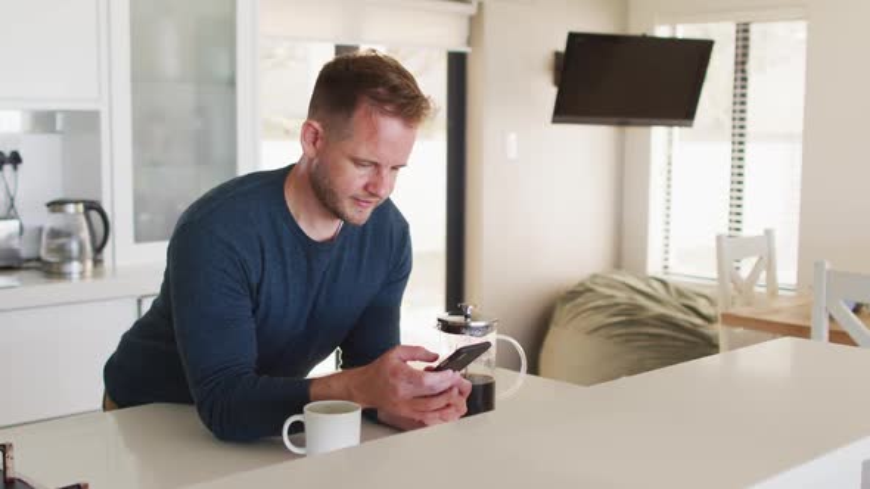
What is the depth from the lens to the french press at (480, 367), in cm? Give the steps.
Edge pixels: (462, 304), (502, 399)
Physical size across the line of sight ≈ 16.4 cm
Size in pixels = √((502 - 462)² + (399 - 304)²) = 103 px
Focal length ≈ 1100 px
Distance = focal length × physical size / size in pixels = 1100 × 16.4 / 103 = 175.1 cm
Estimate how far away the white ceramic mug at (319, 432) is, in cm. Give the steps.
Edge pixels: (281, 433), (362, 421)
Physical size across the line of sight ≈ 11.3 cm
Size in pixels = √((362 - 281)² + (433 - 421)²) = 82 px
Distance = focal length × physical size / size in pixels = 1100 × 11.3 / 82 = 151.6 cm
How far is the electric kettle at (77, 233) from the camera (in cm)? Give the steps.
Edge pixels: (74, 198), (74, 278)
Physical size across the line of sight ≈ 25.6 cm
Size in pixels = 278 - 198 = 80 px
Distance = focal length × physical size / size in pixels = 1100 × 25.6 / 80 = 352.0 cm
